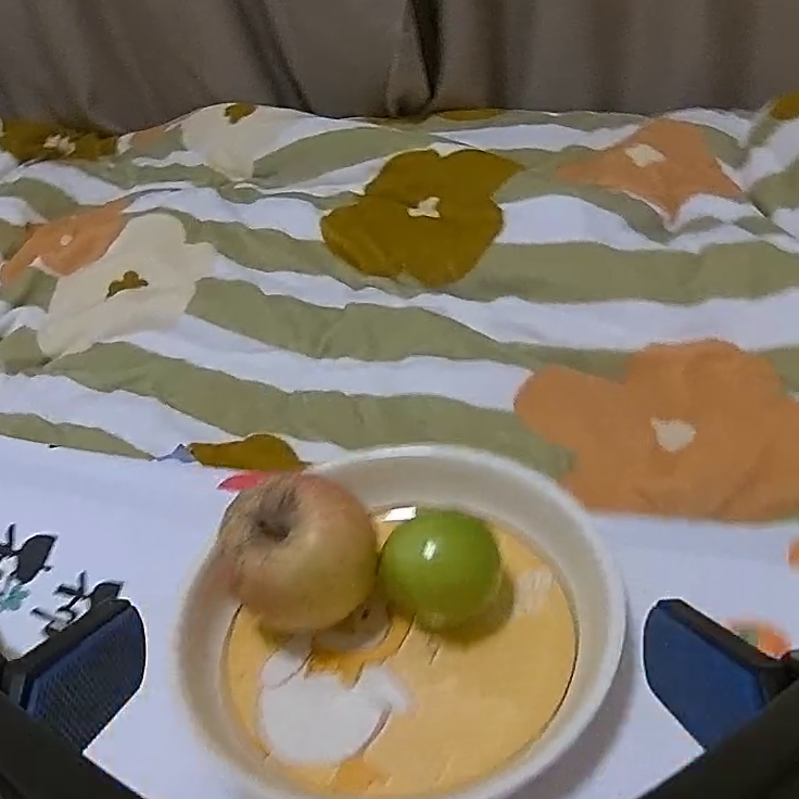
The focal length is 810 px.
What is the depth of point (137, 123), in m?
1.579
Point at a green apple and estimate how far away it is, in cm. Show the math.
Location: (443, 555)
Edge pixels: (396, 529), (490, 604)
Span in pixels = sqrt((490 - 396)**2 + (604 - 529)**2) = 120 px
Actual span ~ 5.3 cm
Depth = focal length * actual span / span in pixels = 810 * 5.3 / 120 = 35.8 cm
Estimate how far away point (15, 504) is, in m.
0.487
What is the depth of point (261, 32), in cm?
134.0
